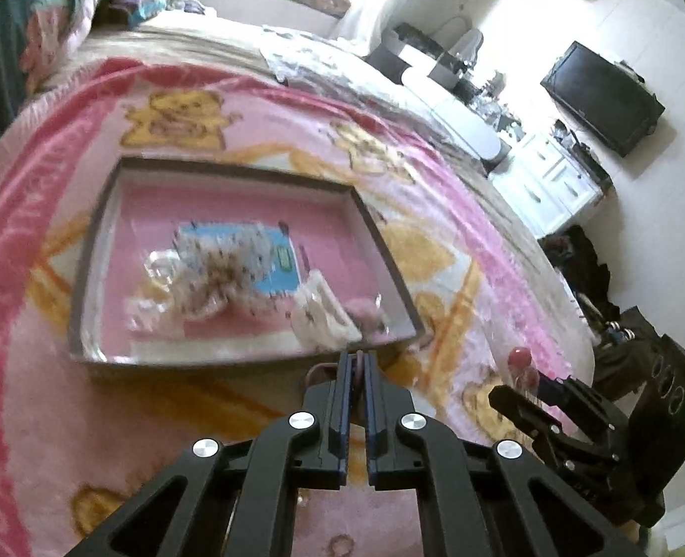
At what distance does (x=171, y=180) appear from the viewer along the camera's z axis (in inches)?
11.63

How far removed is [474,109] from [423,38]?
3.764 feet

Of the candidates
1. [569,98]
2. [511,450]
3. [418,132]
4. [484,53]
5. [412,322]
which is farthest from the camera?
[484,53]

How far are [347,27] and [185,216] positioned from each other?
284.2 centimetres

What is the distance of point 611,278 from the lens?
1.268 metres

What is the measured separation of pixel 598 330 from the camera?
3.699 feet

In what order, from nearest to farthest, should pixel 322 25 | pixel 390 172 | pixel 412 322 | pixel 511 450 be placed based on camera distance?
pixel 511 450 < pixel 412 322 < pixel 390 172 < pixel 322 25

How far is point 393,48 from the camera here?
2142 mm

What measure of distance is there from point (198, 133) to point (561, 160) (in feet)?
5.565

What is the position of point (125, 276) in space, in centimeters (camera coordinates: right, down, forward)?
(-19.0, -0.3, 22.0)

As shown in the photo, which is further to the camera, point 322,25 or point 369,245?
point 322,25

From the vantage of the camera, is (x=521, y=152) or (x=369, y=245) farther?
(x=521, y=152)

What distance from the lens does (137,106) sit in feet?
1.184

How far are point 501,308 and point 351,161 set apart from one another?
37.7cm

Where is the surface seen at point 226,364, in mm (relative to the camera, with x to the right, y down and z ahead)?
(-78, 56, 188)

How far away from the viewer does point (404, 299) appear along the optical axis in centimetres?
32.1

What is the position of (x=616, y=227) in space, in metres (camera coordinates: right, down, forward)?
(1.574, -0.311, 1.230)

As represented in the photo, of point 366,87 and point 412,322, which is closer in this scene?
point 412,322

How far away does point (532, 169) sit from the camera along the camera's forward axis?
55.47 inches

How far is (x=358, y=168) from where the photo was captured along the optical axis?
53.3 cm

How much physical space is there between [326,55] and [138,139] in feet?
3.911

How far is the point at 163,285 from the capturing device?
0.712ft

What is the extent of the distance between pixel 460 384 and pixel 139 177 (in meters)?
0.435
